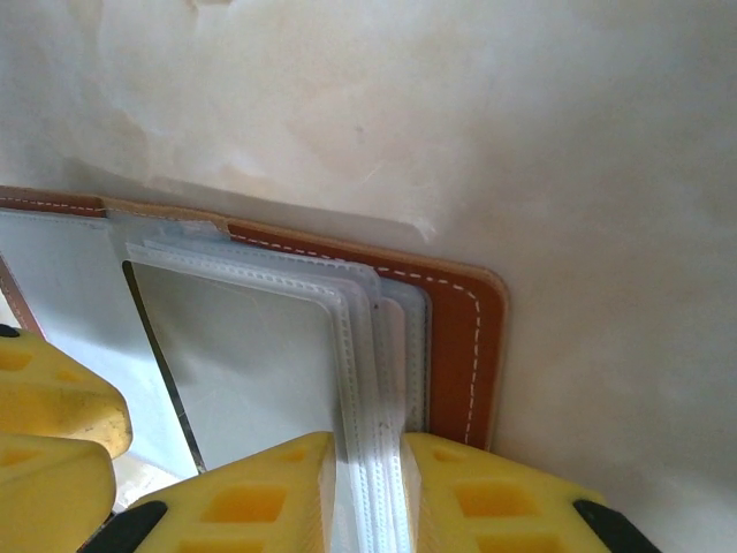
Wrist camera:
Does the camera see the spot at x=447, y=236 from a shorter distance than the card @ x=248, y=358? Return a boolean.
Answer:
true
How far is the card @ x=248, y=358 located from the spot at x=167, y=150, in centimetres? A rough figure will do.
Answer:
It's about 5 centimetres.
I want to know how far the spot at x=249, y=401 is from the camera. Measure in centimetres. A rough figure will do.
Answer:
I'd estimate 11 centimetres.
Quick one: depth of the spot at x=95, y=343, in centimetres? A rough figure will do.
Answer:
Looks like 15 centimetres.
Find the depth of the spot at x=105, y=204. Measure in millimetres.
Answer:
Depth: 115 millimetres.
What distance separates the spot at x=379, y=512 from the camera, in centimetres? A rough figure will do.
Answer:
10 centimetres.
